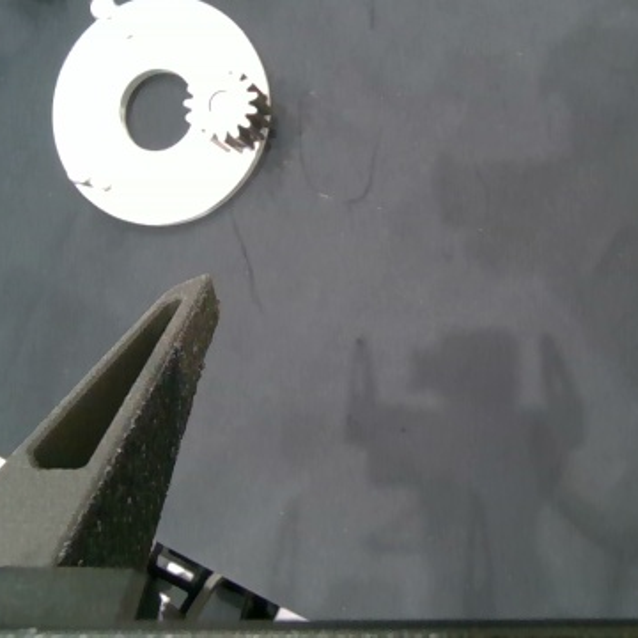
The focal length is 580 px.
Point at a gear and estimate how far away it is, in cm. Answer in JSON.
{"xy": [229, 107], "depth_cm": 30.9}
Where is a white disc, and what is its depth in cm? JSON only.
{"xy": [158, 36], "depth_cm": 34.2}
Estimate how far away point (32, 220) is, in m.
0.364
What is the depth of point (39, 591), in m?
0.062
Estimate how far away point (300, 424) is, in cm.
34.1
